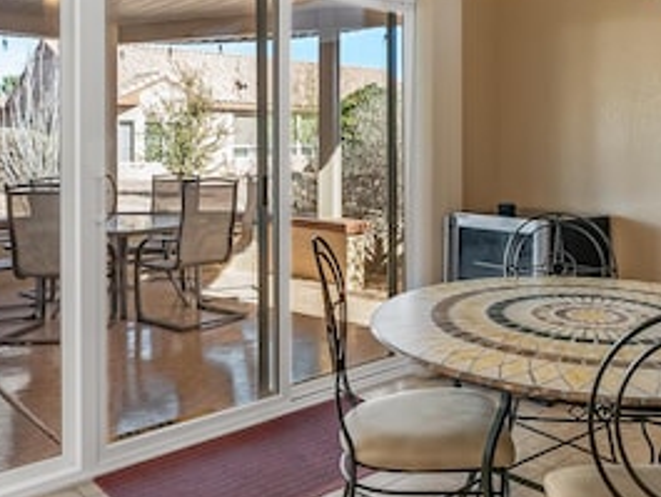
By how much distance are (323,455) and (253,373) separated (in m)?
0.66

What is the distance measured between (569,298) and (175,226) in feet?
6.49

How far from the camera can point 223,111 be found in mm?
3259

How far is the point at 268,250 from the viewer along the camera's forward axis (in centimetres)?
338

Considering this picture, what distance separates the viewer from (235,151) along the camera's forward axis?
3.31 metres

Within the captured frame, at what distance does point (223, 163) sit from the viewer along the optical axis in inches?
132

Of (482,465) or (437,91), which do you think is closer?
(482,465)

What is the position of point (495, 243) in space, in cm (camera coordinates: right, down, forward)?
(85, -4, 361)

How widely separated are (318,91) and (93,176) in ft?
3.99

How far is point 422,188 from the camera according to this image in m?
3.77

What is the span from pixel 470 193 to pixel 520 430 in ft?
4.91

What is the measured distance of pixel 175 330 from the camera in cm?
380

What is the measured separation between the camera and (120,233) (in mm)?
3193

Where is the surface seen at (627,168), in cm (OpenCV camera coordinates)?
(151, -41, 347)

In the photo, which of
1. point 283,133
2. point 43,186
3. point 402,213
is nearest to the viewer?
point 43,186

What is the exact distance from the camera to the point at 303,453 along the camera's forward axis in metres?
3.03

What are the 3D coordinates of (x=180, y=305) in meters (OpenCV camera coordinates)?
(-0.74, 0.27, 3.81)

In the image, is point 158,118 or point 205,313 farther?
point 205,313

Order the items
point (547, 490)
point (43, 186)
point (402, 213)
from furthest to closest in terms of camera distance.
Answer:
point (402, 213) > point (43, 186) > point (547, 490)

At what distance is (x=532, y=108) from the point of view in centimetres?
389

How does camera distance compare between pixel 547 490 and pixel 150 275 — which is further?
pixel 150 275

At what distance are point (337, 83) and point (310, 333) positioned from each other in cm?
133

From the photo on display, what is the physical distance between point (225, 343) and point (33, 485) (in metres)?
1.12
